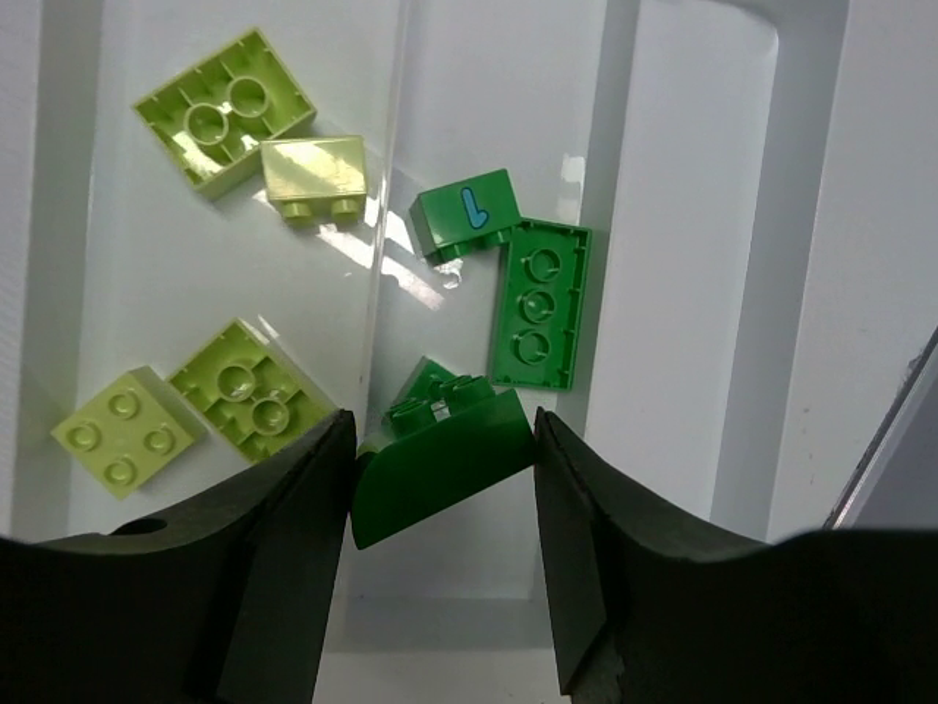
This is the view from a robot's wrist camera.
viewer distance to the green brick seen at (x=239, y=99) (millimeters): 185
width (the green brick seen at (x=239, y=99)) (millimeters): 33
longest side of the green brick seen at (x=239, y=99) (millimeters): 46
